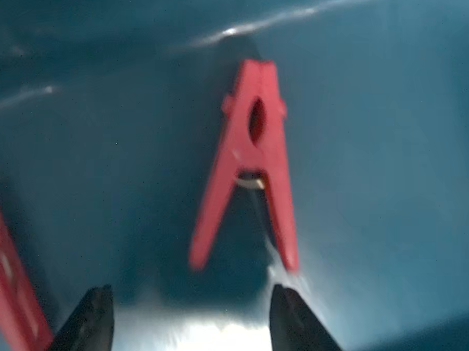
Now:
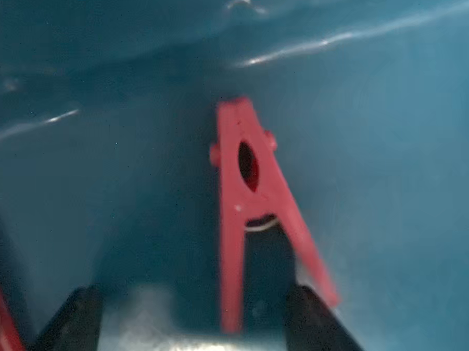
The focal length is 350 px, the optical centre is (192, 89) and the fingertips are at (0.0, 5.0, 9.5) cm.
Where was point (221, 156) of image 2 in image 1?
[235, 106]
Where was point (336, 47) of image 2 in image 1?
[327, 14]
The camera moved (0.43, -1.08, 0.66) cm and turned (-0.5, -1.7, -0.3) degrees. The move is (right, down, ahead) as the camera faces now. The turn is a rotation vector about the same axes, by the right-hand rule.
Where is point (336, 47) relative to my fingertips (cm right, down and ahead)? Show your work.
Same point in image 1: (327, 14)
Lens distortion: small
With the camera's turn undone = (327, 14) rotated by (0.5, 1.7, 0.3) degrees = (340, 11)
Shift in y = 11 - 47 = -36 px
Pixels from centre = 11 - 89 = -78 px
Depth = (focal length * move down - pixels from centre * move ahead) / shift = (350 * (-1.08) - (-78) * 0.66) / (-36) = (-378 - (-51.48)) / (-36) = -326.52 / (-36) = 9.1 cm
Right of the camera = (x - centre x) * depth / focal length = (336 - 192) * 9.1 / 350 = 3.7 cm
Down from the camera = (y - centre y) * depth / focal length = (47 - 89) * 9.1 / 350 = -1.1 cm
From the fingertips = (right, down, depth) - fingertips = (3.7, -1.1, 9.1) - (0.0, 5.0, 9.5) = (3.7, -6.1, -0.4) cm
Between the fingers? no
